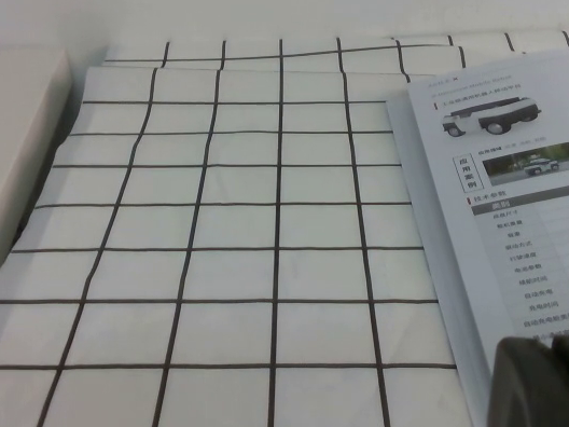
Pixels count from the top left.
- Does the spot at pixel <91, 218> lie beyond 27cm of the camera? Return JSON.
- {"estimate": true}
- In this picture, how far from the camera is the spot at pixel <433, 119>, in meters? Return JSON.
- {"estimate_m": 0.417}
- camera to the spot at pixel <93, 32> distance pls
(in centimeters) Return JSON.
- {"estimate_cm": 51.7}
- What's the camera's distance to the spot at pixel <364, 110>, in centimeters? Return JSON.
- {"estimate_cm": 45.8}
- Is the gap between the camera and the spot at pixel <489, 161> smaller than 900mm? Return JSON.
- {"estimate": true}
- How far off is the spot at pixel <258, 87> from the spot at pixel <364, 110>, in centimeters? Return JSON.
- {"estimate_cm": 8.1}
